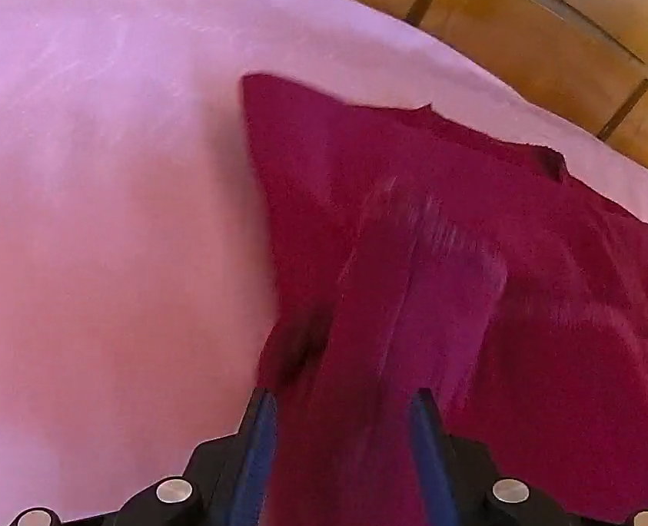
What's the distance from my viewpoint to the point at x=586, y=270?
Roughly 11.2 inches.
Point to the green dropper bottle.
No green dropper bottle in view, so I can't say.
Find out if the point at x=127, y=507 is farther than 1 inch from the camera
Yes.
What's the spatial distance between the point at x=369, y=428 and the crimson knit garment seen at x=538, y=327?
Roughly 5.2 inches.
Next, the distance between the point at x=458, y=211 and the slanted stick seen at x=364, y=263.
This photo doesn't show any slanted stick.
